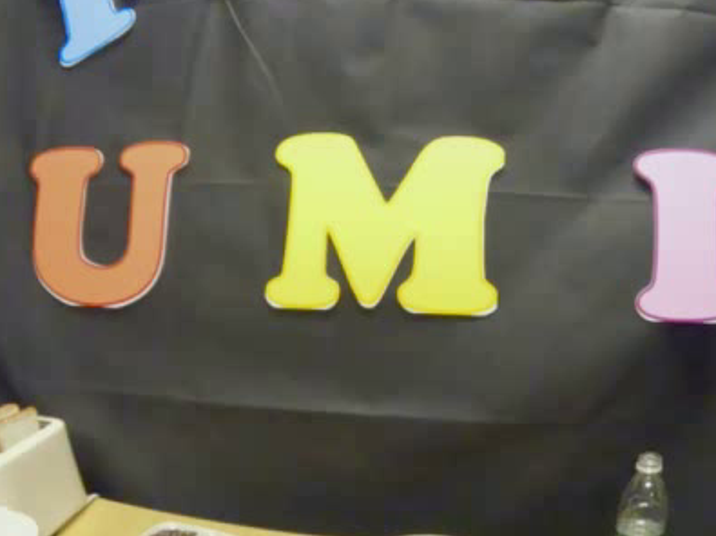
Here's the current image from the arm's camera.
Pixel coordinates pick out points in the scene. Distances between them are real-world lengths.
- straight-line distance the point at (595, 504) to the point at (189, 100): 40.0 inches.
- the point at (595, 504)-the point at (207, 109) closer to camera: The point at (595, 504).
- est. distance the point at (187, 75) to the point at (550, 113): 24.3 inches.
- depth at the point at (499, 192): 34.6 inches.
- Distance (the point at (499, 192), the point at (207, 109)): 20.2 inches.
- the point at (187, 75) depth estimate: 37.0 inches.
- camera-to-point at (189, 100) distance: 37.0 inches.
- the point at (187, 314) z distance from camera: 36.6 inches.
